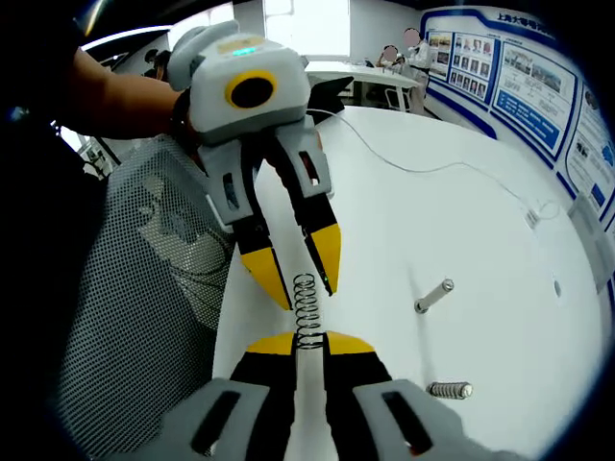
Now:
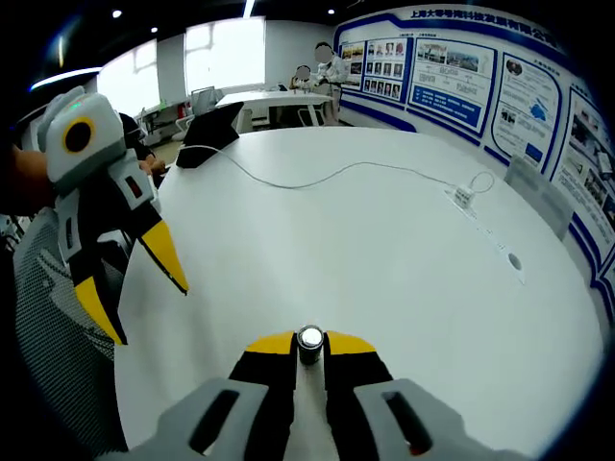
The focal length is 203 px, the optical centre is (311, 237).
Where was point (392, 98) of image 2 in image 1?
[477, 97]
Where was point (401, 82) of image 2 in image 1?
[487, 82]
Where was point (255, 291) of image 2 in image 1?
[382, 250]
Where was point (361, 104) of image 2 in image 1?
[446, 95]
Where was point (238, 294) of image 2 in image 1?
[369, 250]
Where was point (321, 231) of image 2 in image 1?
[431, 215]
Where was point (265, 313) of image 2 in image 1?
[390, 269]
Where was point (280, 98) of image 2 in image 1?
[368, 74]
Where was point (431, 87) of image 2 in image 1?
[516, 96]
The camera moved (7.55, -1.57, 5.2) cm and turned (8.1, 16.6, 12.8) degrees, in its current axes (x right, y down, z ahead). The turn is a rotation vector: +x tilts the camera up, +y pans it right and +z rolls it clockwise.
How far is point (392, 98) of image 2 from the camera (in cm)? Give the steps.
Match in image 1: (477, 97)
Lens distortion: too large to triangulate
Depth ≈ 228.4 cm
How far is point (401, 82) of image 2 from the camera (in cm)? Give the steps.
Match in image 1: (487, 82)
Lens distortion: too large to triangulate
Depth ≈ 198.4 cm
